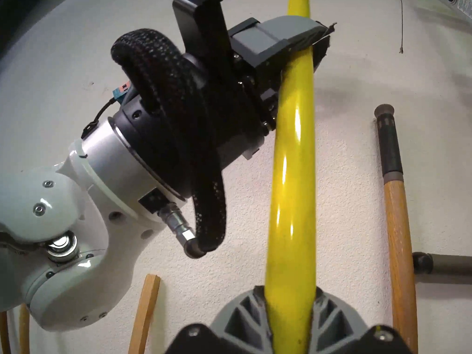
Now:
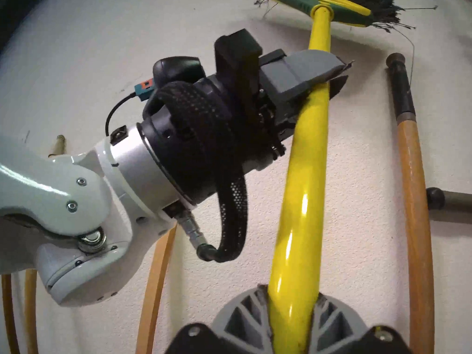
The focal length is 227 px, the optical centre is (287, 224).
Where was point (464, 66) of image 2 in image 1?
[458, 109]
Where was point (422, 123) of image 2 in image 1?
[410, 180]
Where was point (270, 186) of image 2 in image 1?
[253, 248]
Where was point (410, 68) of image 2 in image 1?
[398, 117]
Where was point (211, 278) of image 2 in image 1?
hidden
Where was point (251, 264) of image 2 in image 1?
hidden
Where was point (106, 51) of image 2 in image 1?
[95, 93]
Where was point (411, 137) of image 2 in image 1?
[398, 200]
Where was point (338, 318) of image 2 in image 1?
on the gripper
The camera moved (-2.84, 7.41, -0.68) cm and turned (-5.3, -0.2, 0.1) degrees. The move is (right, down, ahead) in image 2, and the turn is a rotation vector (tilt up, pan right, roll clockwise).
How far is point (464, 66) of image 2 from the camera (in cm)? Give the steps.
In image 1: (458, 109)
Lens distortion: too large to triangulate
Depth by eye ≈ 45.2 cm
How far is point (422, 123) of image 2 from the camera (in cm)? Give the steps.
In image 1: (410, 180)
Lens distortion: too large to triangulate
Depth by eye ≈ 42.5 cm
